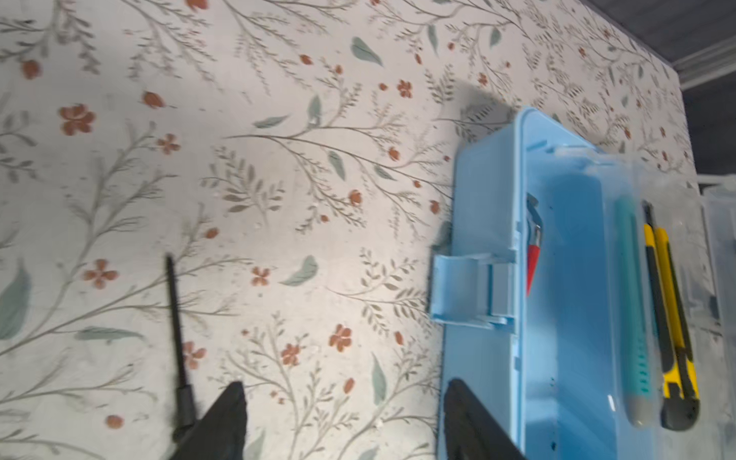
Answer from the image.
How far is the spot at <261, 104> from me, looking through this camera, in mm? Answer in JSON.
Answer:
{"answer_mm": 227}
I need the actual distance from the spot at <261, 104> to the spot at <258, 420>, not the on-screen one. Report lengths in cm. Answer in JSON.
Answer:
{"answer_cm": 18.7}
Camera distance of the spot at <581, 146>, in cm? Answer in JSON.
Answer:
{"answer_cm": 29.6}
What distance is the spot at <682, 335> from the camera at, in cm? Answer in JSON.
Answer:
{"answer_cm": 28.7}
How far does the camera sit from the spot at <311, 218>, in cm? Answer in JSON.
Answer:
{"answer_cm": 23.7}
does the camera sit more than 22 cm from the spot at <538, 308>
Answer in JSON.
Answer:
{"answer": true}
